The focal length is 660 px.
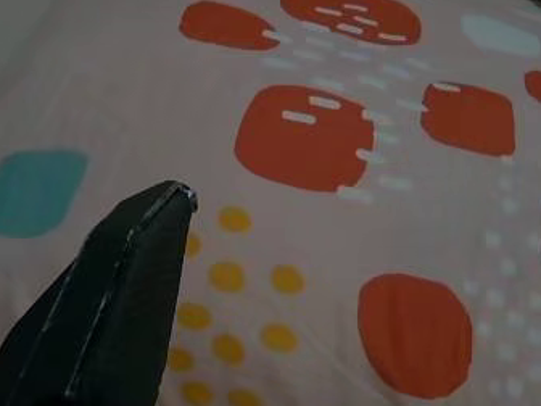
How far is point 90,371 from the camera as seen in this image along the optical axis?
0.243 ft

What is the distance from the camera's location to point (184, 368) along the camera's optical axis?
326 millimetres

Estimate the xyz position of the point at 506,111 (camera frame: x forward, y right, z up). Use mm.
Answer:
(380, 139, 53)

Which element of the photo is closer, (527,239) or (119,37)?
(527,239)

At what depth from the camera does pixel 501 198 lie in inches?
13.62

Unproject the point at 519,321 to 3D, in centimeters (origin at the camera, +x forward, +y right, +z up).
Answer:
(32.4, 12.2, -5.9)

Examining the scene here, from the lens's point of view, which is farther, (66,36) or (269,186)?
(66,36)

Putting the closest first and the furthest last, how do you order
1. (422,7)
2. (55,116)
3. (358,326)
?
(358,326) → (55,116) → (422,7)

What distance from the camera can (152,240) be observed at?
0.314 ft

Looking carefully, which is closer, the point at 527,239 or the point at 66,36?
the point at 527,239

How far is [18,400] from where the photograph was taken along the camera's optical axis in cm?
7.1

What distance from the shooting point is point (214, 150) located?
341 millimetres

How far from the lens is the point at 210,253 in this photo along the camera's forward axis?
0.322 metres

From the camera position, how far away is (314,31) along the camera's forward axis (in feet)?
1.316

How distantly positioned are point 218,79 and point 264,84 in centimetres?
2.6

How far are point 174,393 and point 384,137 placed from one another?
0.544ft

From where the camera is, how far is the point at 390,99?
37.2 centimetres

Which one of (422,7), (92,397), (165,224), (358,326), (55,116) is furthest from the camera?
(422,7)

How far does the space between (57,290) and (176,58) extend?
0.306 meters

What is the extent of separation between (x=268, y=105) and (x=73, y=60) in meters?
0.116

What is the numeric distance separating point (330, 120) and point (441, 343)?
0.128 metres

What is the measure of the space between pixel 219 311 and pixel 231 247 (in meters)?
0.030

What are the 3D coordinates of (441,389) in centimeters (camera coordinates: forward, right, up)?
(31.3, 8.0, -8.7)
